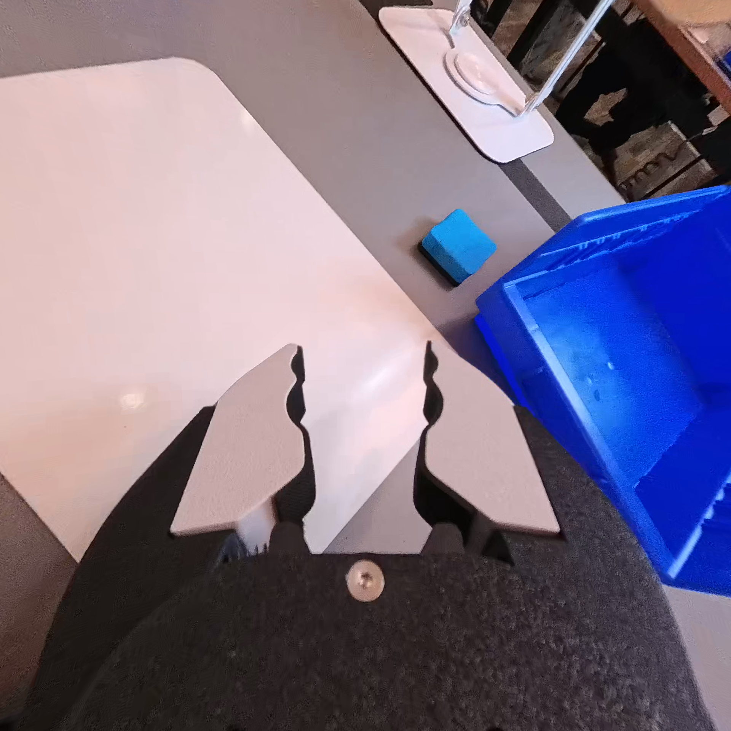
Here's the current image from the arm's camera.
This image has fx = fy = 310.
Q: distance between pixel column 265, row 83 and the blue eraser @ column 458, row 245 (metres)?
around 0.208 m
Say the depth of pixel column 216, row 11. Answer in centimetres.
around 25.9 cm
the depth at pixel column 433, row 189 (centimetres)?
around 28.9 cm
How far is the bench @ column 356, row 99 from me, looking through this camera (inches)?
around 11.4 in
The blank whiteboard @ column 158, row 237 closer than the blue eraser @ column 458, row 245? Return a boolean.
true
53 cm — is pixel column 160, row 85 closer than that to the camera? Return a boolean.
true
